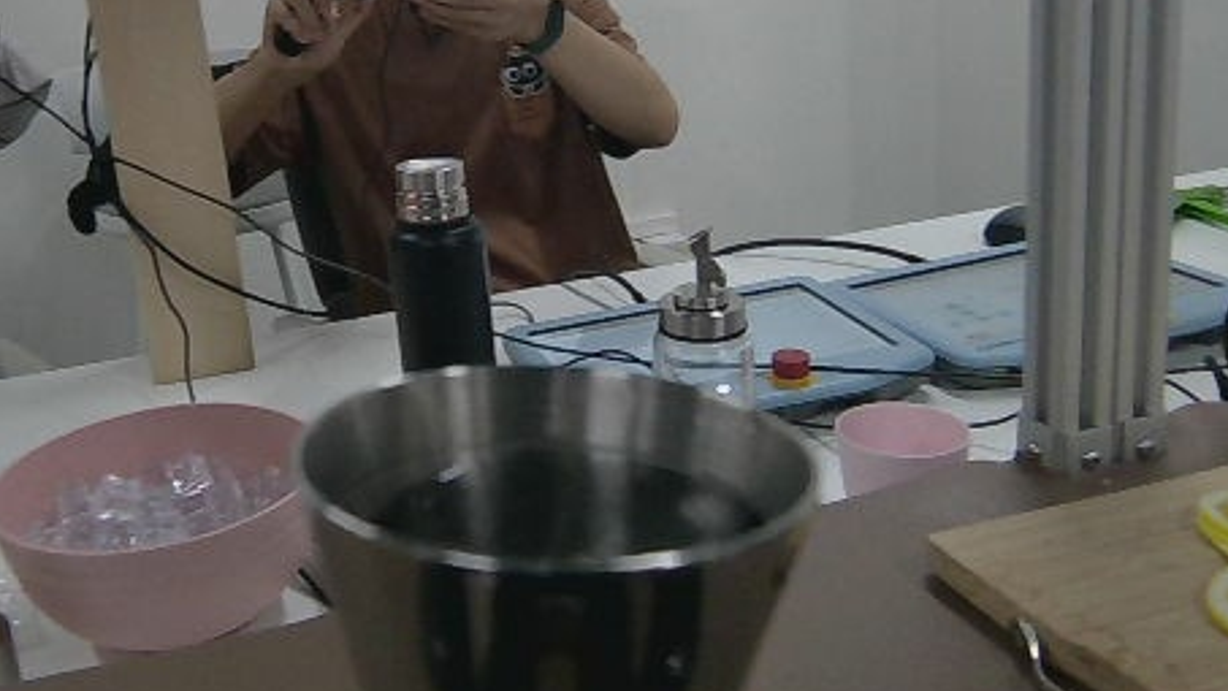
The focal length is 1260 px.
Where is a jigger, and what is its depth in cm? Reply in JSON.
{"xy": [524, 508], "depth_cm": 15.8}
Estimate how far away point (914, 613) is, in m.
0.53
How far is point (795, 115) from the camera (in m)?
2.78
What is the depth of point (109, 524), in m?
0.73
